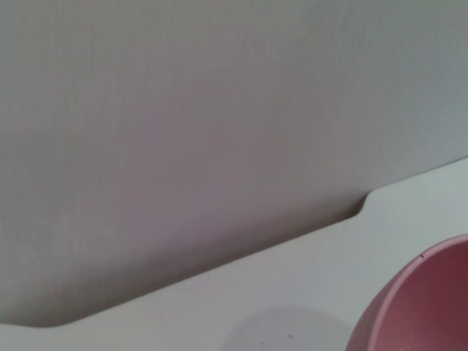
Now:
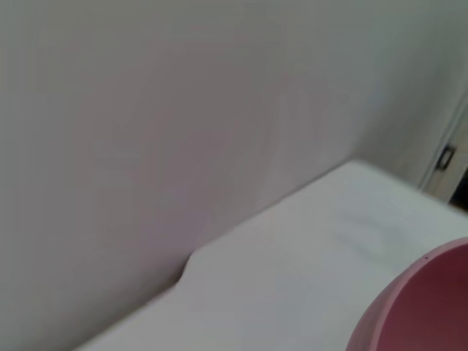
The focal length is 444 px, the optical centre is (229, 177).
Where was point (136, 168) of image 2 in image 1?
[357, 105]
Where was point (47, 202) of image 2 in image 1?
[289, 122]
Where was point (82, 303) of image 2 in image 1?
[280, 216]
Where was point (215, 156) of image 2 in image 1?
[420, 105]
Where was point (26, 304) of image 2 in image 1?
[247, 205]
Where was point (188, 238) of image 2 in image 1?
[370, 179]
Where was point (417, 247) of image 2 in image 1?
out of view
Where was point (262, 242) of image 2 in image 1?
[437, 198]
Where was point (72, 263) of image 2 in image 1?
[286, 179]
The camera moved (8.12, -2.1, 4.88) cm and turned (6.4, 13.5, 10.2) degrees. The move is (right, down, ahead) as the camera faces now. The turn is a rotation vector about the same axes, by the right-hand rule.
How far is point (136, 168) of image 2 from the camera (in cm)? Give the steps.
Match in image 1: (357, 105)
Lens distortion: small
With the camera's turn undone = (357, 105) rotated by (-6.4, -13.5, -10.2) degrees = (239, 145)
Shift in x = 239 − 136 = 103 px
Pixels from centre = 239 − 229 = 10 px
Depth = (focal length × move right − pixels from centre × move ahead) / shift = (444 × 8.12 − 10 × 4.88) / 103 = (3605.28 − 48.8) / 103 = 3556.48 / 103 = 34.5 cm
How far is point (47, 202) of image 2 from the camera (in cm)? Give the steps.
Match in image 1: (289, 122)
Lens distortion: small
With the camera's turn undone = (289, 122) rotated by (-6.4, -13.5, -10.2) degrees = (178, 172)
Shift in x = 178 − 47 = 131 px
Pixels from centre = 178 − 229 = -51 px
Depth = (focal length × move right − pixels from centre × move ahead) / shift = (444 × 8.12 − (-51) × 4.88) / 131 = (3605.28 − (-248.88)) / 131 = 3854.16 / 131 = 29.4 cm
